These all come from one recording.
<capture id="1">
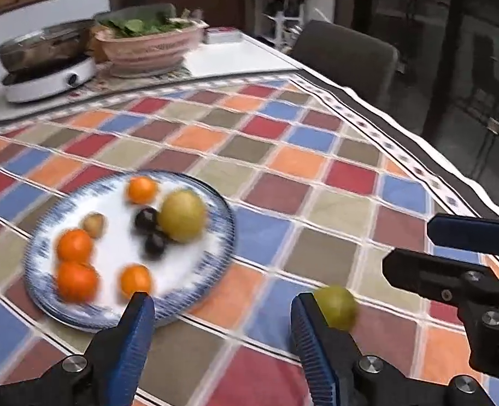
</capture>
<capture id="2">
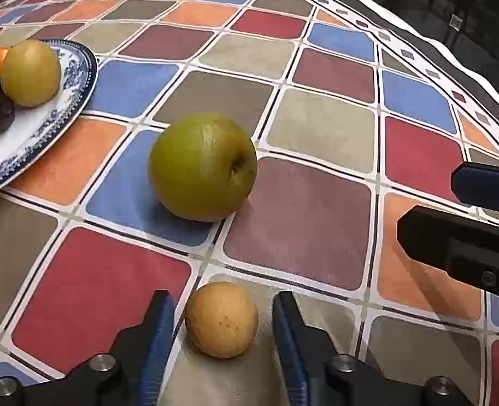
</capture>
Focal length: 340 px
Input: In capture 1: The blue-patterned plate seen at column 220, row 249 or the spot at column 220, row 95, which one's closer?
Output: The blue-patterned plate seen at column 220, row 249.
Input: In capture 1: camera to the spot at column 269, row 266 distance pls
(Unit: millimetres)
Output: Approximately 307 millimetres.
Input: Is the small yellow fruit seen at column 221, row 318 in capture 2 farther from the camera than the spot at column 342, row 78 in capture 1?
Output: No.
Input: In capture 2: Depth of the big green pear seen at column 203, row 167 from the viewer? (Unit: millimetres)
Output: Approximately 130 millimetres.
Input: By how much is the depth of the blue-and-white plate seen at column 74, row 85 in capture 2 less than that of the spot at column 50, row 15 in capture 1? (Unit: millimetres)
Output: 1160 millimetres.
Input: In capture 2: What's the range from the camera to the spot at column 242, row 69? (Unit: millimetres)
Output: Approximately 244 millimetres.
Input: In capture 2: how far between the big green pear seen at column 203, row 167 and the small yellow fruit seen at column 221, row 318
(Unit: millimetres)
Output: Approximately 58 millimetres.
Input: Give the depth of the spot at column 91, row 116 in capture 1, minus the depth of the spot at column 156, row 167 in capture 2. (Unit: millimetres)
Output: 418 millimetres.
